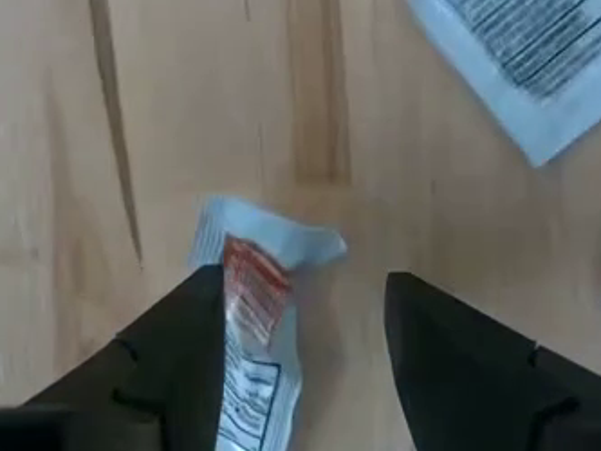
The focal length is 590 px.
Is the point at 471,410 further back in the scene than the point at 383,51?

No.

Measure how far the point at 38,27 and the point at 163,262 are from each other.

The actual distance between the point at 38,27 and the point at 163,262 is close to 5.2 cm.

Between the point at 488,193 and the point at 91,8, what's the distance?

Between the point at 488,193 and the point at 91,8, the distance is 8.2 cm.

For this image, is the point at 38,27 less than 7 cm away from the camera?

No.

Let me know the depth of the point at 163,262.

The distance between the camera and the point at 163,262 comes out to 11.9 cm.

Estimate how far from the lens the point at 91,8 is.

The range from the camera to the point at 91,8 is 10.7 cm.

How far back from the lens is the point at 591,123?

The point at 591,123 lies at roughly 10.5 cm from the camera.

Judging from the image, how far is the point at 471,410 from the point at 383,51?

A string stretched from the point at 471,410 to the point at 383,51 would measure 6.2 cm.

